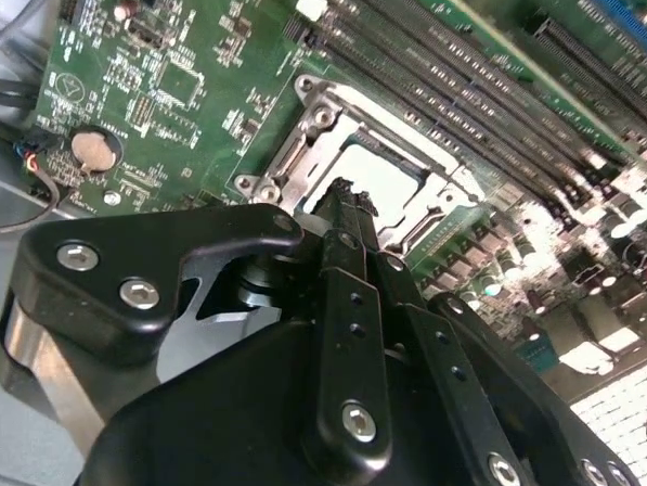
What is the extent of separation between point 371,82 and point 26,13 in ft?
0.479

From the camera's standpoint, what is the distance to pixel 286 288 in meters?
0.114

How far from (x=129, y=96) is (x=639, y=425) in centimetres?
28.0

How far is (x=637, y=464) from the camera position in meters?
0.201

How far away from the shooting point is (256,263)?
0.353ft

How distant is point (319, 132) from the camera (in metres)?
0.183

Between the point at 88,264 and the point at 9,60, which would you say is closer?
the point at 88,264

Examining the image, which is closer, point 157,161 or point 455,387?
point 455,387

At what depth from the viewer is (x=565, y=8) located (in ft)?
0.512

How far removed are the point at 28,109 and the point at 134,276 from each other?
0.597 ft

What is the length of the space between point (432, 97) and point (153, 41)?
0.111m

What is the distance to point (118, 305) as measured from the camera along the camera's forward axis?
0.217 ft

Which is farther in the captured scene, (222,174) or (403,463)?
(222,174)

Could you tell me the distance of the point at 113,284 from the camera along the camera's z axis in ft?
0.226

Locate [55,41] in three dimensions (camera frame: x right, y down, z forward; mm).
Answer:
(-109, -82, 170)

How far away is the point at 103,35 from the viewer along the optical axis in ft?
0.551

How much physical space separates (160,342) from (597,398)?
24.2 centimetres

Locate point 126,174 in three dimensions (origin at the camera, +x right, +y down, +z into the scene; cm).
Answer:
(-9.6, -3.3, 20.6)

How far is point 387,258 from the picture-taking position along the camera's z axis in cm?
12.8

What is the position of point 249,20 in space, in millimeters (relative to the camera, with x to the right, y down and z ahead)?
(-28, -86, 163)

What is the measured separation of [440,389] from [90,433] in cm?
5.7

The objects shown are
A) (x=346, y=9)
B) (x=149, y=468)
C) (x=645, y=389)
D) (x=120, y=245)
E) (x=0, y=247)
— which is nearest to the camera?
(x=149, y=468)

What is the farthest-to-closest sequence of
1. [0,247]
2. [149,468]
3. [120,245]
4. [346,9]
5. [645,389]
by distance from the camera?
[645,389], [0,247], [346,9], [120,245], [149,468]
